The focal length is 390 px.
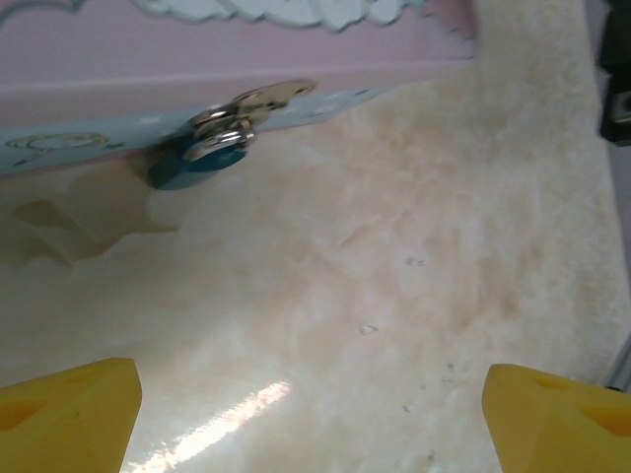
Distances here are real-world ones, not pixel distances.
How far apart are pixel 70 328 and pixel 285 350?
79mm

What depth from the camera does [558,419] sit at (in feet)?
0.223

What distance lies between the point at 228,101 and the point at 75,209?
0.065 metres

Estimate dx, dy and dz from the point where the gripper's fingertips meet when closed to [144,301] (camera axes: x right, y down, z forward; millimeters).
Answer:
(-55, -14, 34)

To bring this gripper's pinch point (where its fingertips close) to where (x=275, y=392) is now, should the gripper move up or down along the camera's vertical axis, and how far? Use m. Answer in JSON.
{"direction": "down", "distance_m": 0.027}

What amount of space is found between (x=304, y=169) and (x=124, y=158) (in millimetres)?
75

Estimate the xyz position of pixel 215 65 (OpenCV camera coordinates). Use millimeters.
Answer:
(-16, -30, 67)

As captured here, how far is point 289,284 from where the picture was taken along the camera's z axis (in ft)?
0.540

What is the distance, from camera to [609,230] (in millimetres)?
470

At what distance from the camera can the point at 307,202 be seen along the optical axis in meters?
0.174

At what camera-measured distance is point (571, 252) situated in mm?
380

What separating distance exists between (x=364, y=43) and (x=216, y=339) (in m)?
0.108

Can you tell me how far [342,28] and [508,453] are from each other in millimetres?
103

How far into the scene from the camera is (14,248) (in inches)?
4.21

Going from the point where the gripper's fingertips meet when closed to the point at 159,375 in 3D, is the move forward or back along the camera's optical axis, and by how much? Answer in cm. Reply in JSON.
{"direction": "forward", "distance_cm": 3.5}

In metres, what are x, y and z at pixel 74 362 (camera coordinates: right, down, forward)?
(-0.070, 0.036, 0.114)

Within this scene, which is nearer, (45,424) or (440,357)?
(45,424)

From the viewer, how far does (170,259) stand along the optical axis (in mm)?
134

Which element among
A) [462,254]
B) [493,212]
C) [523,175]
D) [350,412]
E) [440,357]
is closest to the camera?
[350,412]

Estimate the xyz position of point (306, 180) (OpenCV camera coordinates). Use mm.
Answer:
(-1, -26, 175)

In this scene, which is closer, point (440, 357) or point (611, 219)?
point (440, 357)

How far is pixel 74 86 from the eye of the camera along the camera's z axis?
0.179 feet

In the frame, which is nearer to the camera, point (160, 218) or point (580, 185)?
point (160, 218)

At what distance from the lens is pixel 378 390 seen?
0.192 m

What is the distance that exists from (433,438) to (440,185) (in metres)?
0.148

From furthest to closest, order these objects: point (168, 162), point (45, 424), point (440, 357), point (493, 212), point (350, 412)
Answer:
point (493, 212)
point (440, 357)
point (350, 412)
point (168, 162)
point (45, 424)

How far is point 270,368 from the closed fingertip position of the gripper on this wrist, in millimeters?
66
